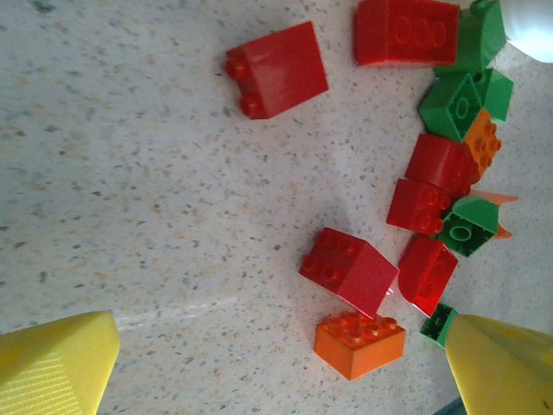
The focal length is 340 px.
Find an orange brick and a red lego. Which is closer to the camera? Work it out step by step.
Orange brick: at (356, 343), depth ≈ 19.0 cm
Red lego: at (277, 71), depth ≈ 14.3 cm
Compare the depths: 14.3 < 19.0
Closer to the camera: red lego
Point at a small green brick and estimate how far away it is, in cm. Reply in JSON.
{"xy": [450, 108], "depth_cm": 21.4}
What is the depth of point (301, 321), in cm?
20.1
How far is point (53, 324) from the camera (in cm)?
8.2
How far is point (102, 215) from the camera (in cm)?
13.0
